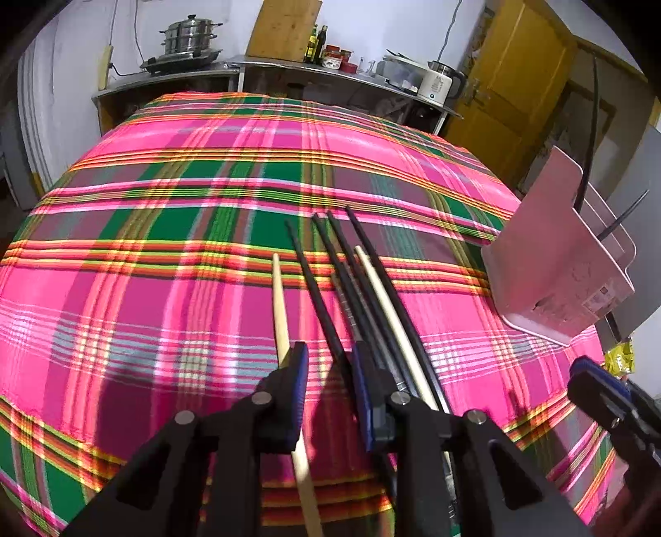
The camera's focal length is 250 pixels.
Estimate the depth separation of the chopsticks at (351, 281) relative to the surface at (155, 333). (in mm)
Approximately 48 mm.
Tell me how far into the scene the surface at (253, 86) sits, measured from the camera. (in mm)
Approximately 984 mm.
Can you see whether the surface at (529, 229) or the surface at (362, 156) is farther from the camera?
The surface at (362, 156).
